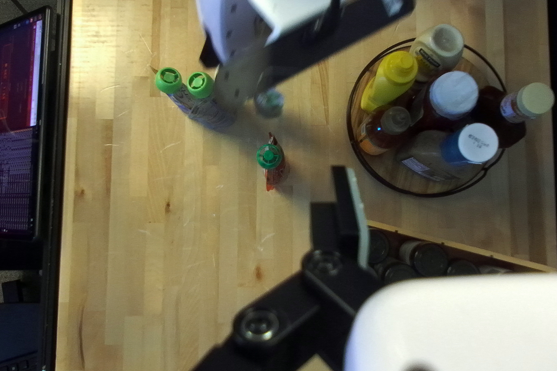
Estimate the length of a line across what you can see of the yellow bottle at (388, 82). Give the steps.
True span ~ 4.2 cm
Opposite edges: (375, 74), (403, 92)
Span in pixels = sqrt((403 - 375)**2 + (92 - 74)**2) = 33 px
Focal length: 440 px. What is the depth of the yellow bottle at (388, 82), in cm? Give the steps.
Distance = focal length * true span / span in pixels = 440 * 4.2 / 33 = 56.0 cm
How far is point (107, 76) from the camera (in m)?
0.691
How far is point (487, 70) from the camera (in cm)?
68.7
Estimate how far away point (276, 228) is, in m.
0.674
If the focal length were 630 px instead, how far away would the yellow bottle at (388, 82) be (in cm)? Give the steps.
Distance = focal length * true span / span in pixels = 630 * 4.2 / 33 = 80.2 cm
